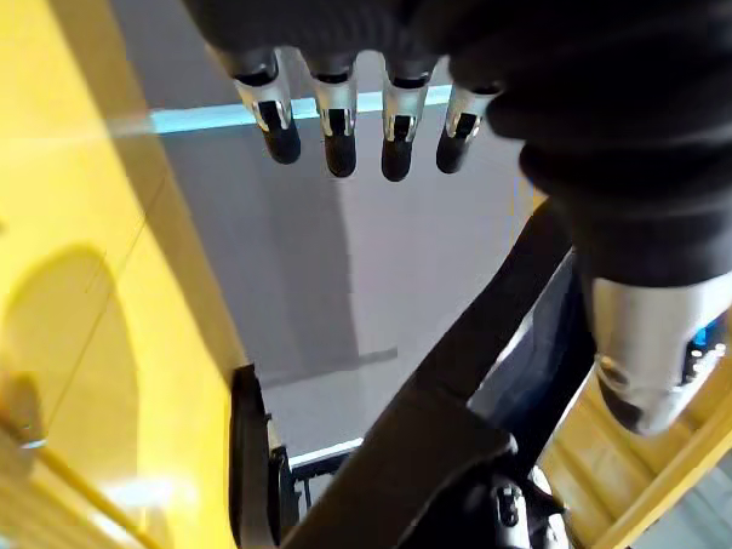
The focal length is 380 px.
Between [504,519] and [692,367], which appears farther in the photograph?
[504,519]

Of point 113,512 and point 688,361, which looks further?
point 113,512

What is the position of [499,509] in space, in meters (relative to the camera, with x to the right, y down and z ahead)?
(0.037, 0.064, 0.100)

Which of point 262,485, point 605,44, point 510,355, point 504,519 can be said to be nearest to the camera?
point 605,44

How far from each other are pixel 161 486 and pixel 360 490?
0.991 feet

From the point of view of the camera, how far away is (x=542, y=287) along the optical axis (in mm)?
84

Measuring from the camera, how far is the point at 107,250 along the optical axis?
31.2 cm

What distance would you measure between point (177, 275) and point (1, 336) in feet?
1.03

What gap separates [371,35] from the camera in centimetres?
5.9

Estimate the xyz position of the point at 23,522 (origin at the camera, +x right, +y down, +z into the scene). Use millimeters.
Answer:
(-167, 121, 177)

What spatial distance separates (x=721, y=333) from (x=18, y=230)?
0.29 metres

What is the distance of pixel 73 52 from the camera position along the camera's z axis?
32.2 centimetres

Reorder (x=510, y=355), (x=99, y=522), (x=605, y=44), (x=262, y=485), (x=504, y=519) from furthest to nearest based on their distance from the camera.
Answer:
(x=262, y=485)
(x=99, y=522)
(x=504, y=519)
(x=510, y=355)
(x=605, y=44)

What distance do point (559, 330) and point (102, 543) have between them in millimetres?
278

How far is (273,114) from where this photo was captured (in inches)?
4.89

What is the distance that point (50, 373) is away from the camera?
20.7cm

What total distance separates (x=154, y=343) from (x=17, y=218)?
183mm

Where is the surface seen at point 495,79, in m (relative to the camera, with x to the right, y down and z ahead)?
(0.018, -0.027, 0.055)

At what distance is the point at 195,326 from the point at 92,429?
0.29 metres

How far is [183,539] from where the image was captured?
32.9cm

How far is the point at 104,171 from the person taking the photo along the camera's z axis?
13.45 inches

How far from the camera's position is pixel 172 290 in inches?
17.75

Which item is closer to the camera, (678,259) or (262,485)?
(678,259)
